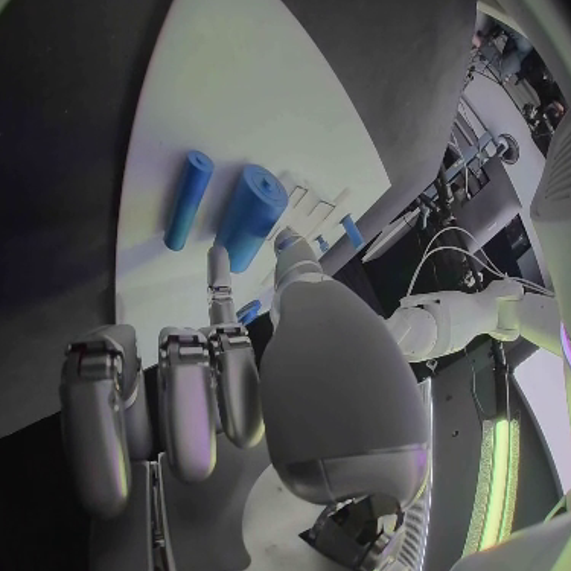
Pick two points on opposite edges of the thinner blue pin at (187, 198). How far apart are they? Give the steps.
Actual span ~ 4.8 cm
Endpoints: (171, 248), (203, 154)
Span in the image = sqrt((203 - 171)**2 + (248 - 154)**2) = 99 px
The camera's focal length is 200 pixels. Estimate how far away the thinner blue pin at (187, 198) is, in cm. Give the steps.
Depth = focal length * actual span / span in the image = 200 * 4.8 / 99 = 9.7 cm
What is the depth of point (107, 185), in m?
0.076
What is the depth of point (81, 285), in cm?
10.7
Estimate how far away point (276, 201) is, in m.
0.115
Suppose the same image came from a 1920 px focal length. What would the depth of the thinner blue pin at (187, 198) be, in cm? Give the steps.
Depth = focal length * actual span / span in the image = 1920 * 4.8 / 99 = 93.1 cm
